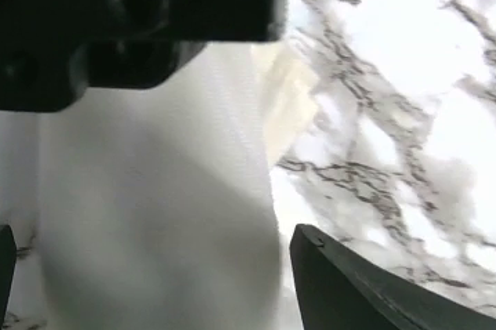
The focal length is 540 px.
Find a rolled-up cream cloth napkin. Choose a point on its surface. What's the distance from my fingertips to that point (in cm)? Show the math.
Where the fingertips would meet: at (150, 239), depth ≈ 14.9 cm
Rolled-up cream cloth napkin: at (160, 240), depth ≈ 15.8 cm
Forward = object depth − fingertip depth = 15.8 − 14.9 = 0.9 cm
Right of the fingertips ≈ 0.3 cm
Down from the fingertips ≈ 0.2 cm
Distance = √(forward² + right² + down²) = √(0.9² + 0.3² + 0.2²) = 1.0 cm
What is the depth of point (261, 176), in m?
0.17
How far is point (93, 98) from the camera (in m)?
0.15
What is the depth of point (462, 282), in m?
0.20
